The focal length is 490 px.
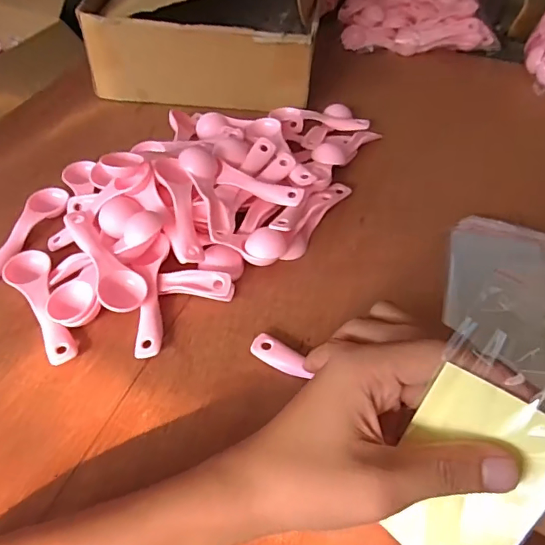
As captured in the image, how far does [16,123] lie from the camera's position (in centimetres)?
57.6

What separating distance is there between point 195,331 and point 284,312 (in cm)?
7.2

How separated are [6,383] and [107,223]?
5.95 inches

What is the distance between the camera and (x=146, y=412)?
0.34m

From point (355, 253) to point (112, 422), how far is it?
0.798 feet

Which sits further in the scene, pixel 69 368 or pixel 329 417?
pixel 69 368

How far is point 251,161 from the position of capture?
1.571 feet

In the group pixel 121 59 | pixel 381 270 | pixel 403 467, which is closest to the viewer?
pixel 403 467

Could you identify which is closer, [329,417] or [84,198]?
[329,417]

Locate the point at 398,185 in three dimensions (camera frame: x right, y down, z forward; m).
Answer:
(0.133, -0.091, 0.517)

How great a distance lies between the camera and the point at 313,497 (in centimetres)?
20.5

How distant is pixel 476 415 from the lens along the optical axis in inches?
8.41

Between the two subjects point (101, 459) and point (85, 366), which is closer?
point (101, 459)

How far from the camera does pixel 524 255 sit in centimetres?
44.2

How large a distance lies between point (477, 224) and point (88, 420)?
372 mm

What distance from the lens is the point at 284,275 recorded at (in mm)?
428

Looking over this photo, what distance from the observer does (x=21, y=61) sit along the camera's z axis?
1779mm

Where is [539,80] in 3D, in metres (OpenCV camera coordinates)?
(0.361, -0.260, 0.666)

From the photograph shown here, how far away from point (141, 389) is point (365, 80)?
0.52 meters

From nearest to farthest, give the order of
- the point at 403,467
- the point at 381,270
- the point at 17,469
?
the point at 403,467 → the point at 17,469 → the point at 381,270

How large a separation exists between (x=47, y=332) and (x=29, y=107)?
373mm

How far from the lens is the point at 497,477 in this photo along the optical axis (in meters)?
0.20

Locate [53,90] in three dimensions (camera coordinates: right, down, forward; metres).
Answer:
(-0.288, -0.239, 0.647)
